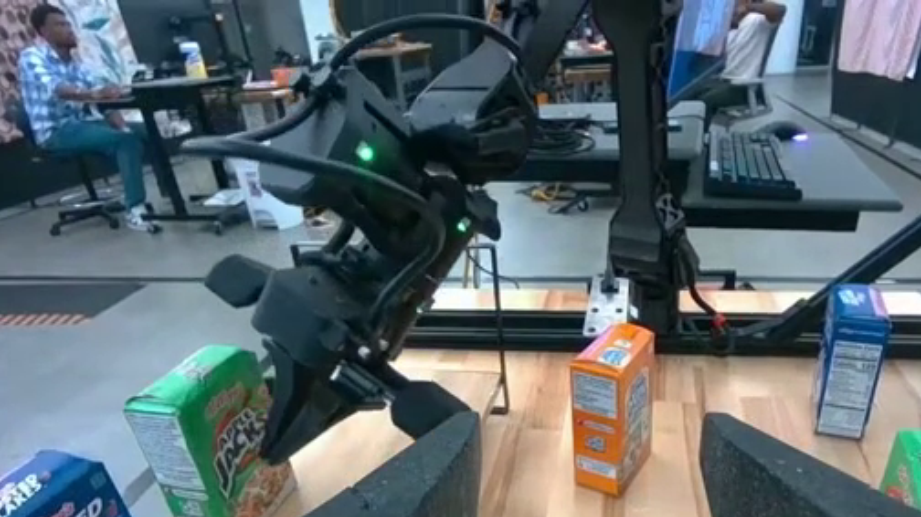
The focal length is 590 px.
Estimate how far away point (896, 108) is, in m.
4.788
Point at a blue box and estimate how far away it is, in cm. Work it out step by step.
Location: (856, 335)
Endpoints: (838, 436), (865, 285)
Span in pixels = sqrt((865 - 838)^2 + (436 - 285)^2) = 153 px
True span ≈ 13.8 cm
Depth = focal length * true span / span in pixels = 590 * 13.8 / 153 = 53.2 cm
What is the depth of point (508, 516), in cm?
47.9
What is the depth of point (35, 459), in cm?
29.8
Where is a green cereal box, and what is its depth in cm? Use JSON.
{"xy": [198, 411], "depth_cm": 38.7}
